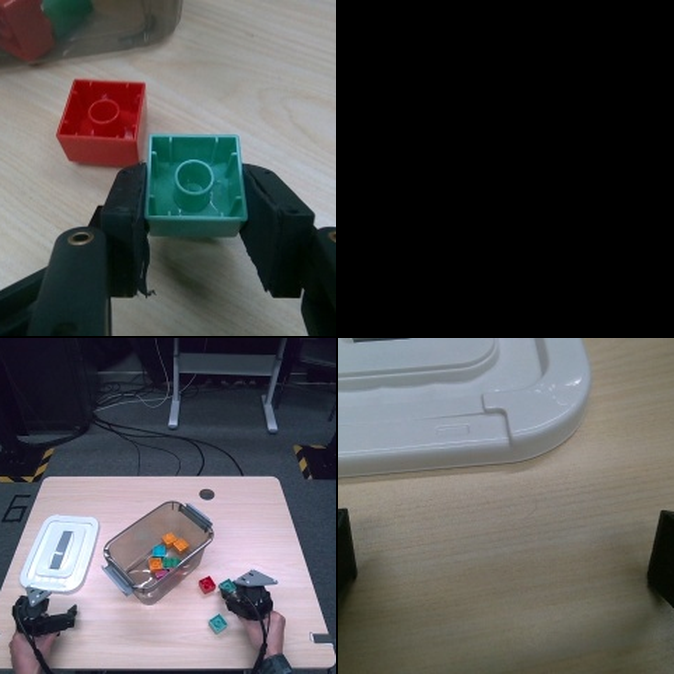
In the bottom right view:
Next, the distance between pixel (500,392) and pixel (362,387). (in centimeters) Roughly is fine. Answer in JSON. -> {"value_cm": 6}
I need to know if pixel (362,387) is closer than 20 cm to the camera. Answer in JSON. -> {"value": true}
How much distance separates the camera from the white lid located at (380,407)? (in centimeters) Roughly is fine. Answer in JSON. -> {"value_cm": 12}
